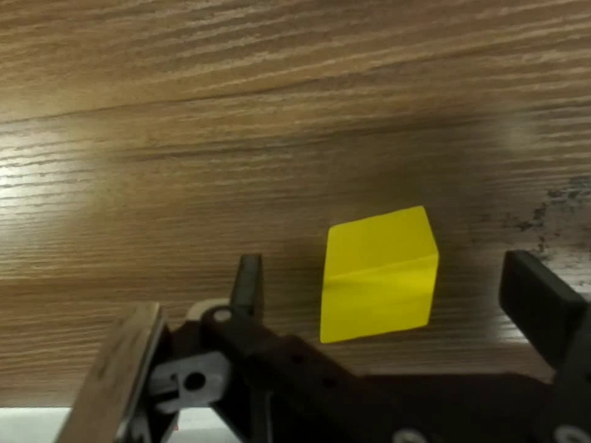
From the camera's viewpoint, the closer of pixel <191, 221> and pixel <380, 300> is pixel <380, 300>.
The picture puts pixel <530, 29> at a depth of 16 cm.
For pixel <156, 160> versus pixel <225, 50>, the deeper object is pixel <156, 160>.
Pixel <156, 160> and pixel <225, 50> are 6 cm apart.
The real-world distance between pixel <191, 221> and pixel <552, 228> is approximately 17 cm.
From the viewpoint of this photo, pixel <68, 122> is 21 cm away.
